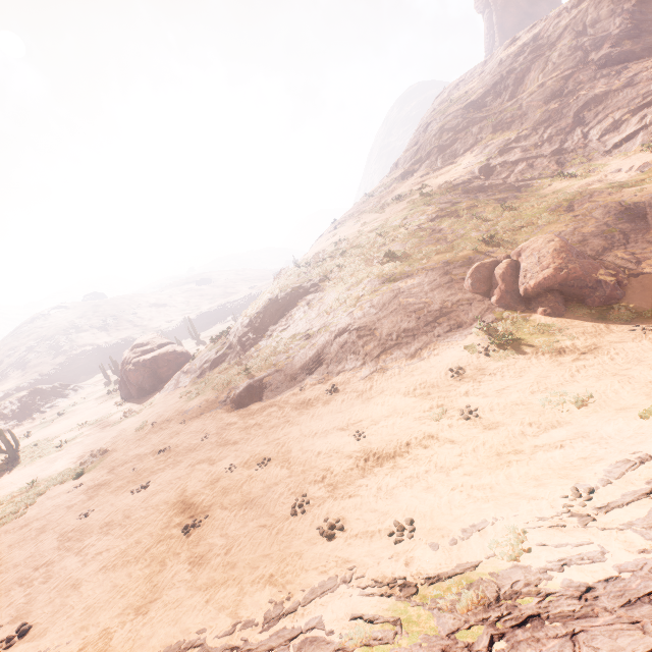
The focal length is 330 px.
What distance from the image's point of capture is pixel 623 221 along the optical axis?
15492 mm

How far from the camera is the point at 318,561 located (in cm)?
686

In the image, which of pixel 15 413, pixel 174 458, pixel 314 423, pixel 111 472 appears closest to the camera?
pixel 314 423

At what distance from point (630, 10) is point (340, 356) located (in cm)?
4418

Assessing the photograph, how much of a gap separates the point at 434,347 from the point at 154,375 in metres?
25.2

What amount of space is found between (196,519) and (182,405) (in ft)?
33.8

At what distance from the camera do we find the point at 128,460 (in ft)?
53.7

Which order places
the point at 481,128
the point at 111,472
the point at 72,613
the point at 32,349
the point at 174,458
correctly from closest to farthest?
1. the point at 72,613
2. the point at 174,458
3. the point at 111,472
4. the point at 481,128
5. the point at 32,349

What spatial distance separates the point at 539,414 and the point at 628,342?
4.61m

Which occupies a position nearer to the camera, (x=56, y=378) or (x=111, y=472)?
(x=111, y=472)

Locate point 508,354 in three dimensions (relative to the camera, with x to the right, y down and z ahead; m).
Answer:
(6.94, 1.06, 12.37)

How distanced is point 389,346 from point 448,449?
6.71 metres

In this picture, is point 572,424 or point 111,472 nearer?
point 572,424

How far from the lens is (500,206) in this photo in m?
21.2

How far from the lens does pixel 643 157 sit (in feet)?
67.2

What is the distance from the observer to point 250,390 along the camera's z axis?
1791 centimetres

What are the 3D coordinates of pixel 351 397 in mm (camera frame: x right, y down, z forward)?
(1116, 3084, 14000)

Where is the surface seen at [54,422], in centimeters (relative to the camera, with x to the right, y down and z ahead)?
(-2839, 1007, 3409)

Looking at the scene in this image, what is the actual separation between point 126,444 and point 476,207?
88.3 feet

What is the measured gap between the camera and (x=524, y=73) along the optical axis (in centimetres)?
3569

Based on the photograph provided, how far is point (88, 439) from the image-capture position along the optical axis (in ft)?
75.7

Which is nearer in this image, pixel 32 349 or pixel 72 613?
pixel 72 613

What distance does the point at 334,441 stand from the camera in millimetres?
11617
